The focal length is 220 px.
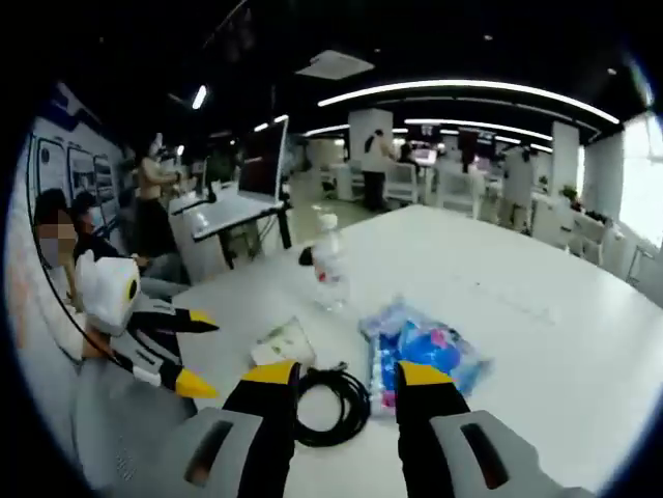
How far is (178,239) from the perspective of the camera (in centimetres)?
146.7

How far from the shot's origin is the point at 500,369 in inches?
9.73

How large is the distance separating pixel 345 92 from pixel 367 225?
4263mm

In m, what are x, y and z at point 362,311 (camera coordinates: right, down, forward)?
(0.036, 0.100, 0.407)

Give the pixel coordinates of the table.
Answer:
[540, 310]

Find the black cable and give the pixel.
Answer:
[329, 405]

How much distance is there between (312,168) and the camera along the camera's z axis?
4.80 m

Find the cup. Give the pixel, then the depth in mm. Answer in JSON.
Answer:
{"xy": [282, 343], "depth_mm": 270}

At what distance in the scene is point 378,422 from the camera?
213 mm

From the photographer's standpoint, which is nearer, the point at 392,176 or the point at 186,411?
the point at 186,411

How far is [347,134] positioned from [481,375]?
5544 millimetres

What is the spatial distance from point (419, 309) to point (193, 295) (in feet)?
1.74

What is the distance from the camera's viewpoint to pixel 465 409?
5.9 centimetres

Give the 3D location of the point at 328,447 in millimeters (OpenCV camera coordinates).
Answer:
(-16, 219, 185)

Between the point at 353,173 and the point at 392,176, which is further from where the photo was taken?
the point at 353,173

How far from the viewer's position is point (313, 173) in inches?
186.46

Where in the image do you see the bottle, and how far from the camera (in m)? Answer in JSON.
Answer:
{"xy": [329, 264], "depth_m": 0.359}

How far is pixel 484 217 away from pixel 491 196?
1.065ft

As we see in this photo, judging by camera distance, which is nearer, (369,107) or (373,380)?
(373,380)

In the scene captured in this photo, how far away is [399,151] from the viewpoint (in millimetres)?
2954

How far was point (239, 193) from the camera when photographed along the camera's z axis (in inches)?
30.33

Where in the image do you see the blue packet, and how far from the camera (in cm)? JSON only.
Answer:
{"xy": [426, 348], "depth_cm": 27.7}
